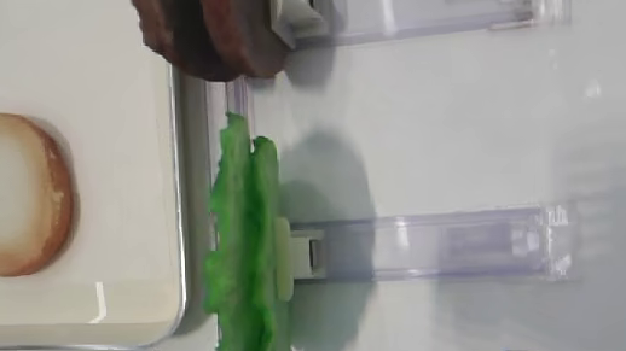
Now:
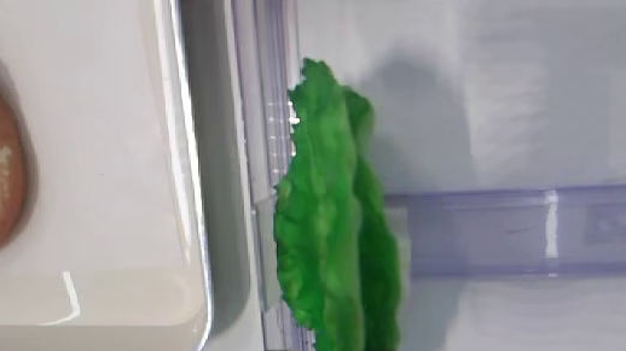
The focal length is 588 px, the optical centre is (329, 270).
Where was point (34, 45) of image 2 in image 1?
[87, 129]
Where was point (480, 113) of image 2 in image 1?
[371, 167]
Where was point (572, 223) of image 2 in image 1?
[438, 241]
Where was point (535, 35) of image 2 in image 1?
[403, 116]
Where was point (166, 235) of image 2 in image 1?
[161, 255]
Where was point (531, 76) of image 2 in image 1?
[402, 142]
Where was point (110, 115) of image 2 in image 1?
[131, 172]
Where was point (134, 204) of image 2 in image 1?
[141, 233]
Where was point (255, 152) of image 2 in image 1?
hidden
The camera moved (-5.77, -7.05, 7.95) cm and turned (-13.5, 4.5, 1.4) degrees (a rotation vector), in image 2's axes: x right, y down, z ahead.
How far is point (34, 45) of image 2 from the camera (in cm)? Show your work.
In image 1: (87, 129)
Lens distortion: small
Corrected for the turn = (87, 129) rotated by (13.5, -4.5, -1.4) degrees = (0, -31)
Shift in y = -31 - 45 = -76 px
Pixels from centre = -31 - 270 = -301 px
Depth = (focal length * move down - pixels from centre * move ahead) / shift = (588 * (-7.05) - (-301) * 7.95) / (-76) = (-4145.4 - (-2392.95)) / (-76) = -1752.45 / (-76) = 23.1 cm
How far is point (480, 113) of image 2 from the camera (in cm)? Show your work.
In image 1: (371, 167)
Lens distortion: small
Corrected for the turn = (371, 167) rotated by (13.5, -4.5, -1.4) degrees = (321, 15)
Shift in x = 321 - 480 = -159 px
Pixels from centre = 321 - 329 = -8 px
Depth = (focal length * move right - pixels from centre * move ahead) / shift = (588 * (-5.77) - (-8) * 7.95) / (-159) = (-3392.76 - (-63.6)) / (-159) = -3329.16 / (-159) = 20.9 cm
